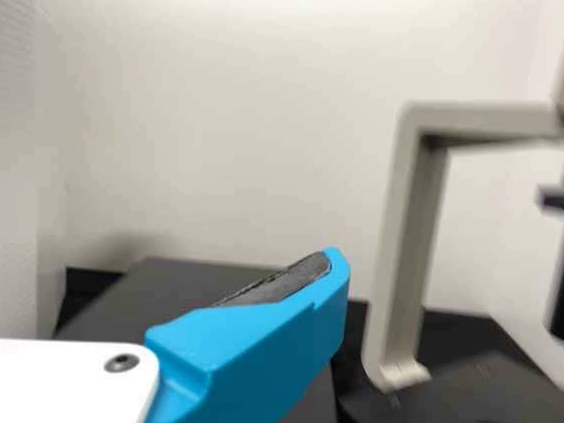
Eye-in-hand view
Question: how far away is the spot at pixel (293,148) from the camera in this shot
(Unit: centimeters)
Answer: 82.1cm or so.

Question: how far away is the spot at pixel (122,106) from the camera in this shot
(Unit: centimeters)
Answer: 83.6cm or so.

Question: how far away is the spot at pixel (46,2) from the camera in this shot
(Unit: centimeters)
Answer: 81.5cm or so.

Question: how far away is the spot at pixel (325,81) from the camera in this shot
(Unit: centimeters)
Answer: 79.5cm or so.

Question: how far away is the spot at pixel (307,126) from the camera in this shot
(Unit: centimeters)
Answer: 81.2cm or so.

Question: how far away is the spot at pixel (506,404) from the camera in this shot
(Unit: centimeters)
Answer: 34.7cm or so.

